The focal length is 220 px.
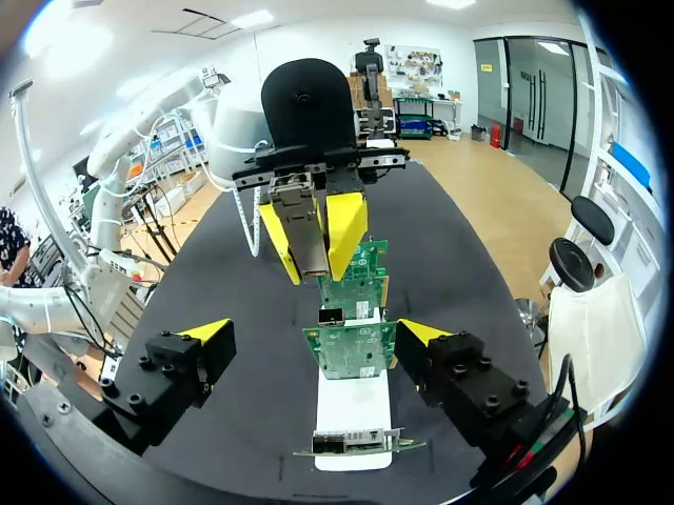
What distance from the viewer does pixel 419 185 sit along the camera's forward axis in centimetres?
53.1

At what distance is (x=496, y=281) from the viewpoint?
0.28 metres

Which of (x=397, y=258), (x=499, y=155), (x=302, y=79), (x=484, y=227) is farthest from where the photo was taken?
(x=499, y=155)

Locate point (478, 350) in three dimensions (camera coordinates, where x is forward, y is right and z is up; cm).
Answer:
(6.2, 5.9, -4.0)

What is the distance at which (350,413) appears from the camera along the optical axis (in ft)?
0.61

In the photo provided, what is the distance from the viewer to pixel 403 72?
2.89 metres

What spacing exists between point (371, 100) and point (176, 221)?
2.70 m

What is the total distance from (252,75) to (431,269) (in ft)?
13.96

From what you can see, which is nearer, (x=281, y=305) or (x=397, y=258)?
(x=281, y=305)

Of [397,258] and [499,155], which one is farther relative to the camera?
[499,155]

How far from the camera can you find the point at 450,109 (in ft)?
10.49

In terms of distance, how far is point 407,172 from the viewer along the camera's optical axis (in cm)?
60.2

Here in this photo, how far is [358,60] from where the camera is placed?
1.65 metres

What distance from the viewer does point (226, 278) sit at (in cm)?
38.4

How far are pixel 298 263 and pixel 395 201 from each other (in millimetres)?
444

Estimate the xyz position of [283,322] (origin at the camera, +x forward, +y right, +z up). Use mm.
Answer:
(300, -56, -110)

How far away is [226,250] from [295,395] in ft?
1.08

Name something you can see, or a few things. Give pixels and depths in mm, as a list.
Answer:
- module (300, 225): 80 mm
- cards (350, 350): 149 mm
- small metal port (332, 314): 131 mm
